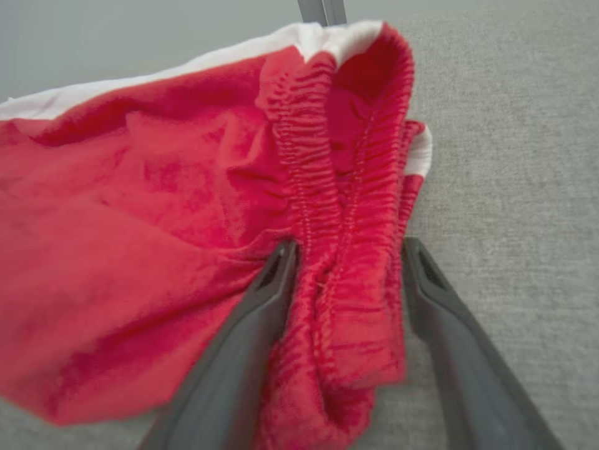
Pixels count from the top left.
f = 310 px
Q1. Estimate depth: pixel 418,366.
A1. 0.076 metres.

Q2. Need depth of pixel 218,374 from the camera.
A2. 0.067 metres.

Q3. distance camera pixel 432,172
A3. 0.108 metres.

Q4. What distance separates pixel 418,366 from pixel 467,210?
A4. 0.051 metres.

